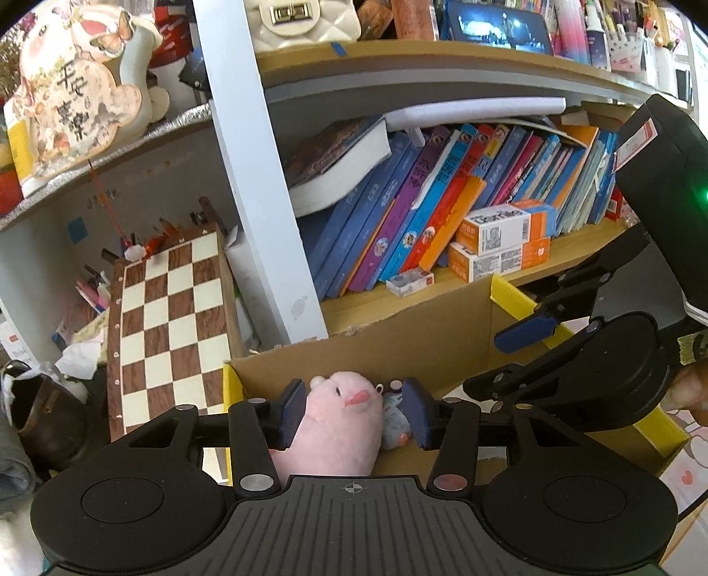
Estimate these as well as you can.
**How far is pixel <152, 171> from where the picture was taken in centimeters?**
about 45.0 cm

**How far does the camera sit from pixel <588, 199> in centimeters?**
about 46.4 cm

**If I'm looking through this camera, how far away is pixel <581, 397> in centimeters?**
about 9.3 cm

